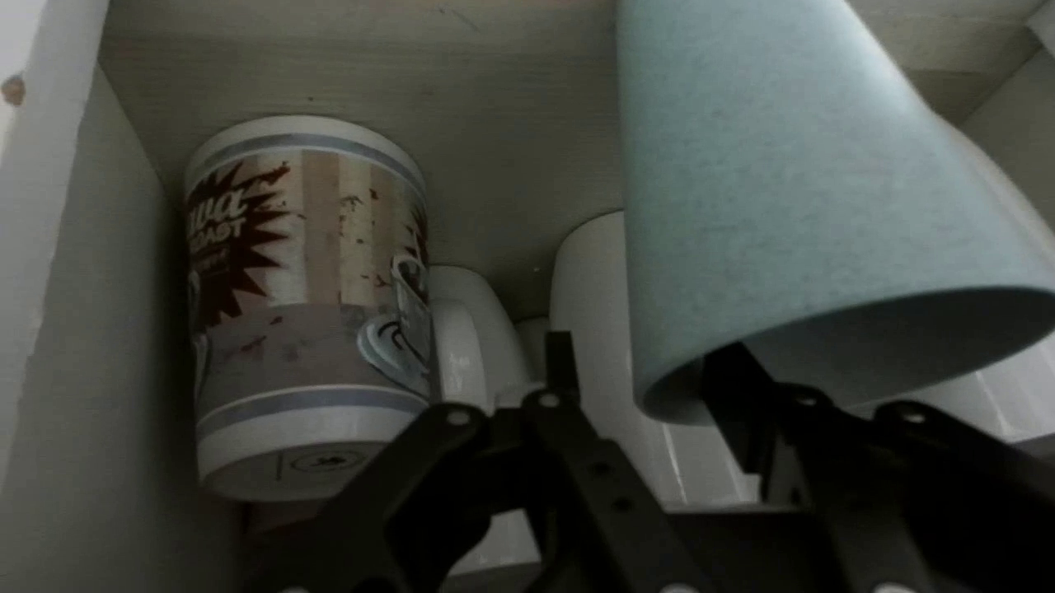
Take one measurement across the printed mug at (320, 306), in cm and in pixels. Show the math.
True size ~ 7.8 cm
Opposite edges: (188, 315), (429, 299)
Size in the image = sqrt((429 - 188)**2 + (315 - 299)**2) = 242 px
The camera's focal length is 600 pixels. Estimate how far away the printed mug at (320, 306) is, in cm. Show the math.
Distance = focal length * true size / size in the image = 600 * 7.8 / 242 = 19.3 cm
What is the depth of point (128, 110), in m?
0.20
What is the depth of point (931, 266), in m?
0.10
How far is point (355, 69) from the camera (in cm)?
20.0
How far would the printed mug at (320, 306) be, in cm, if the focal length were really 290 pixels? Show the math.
Distance = focal length * true size / size in the image = 290 * 7.8 / 242 = 9.3 cm
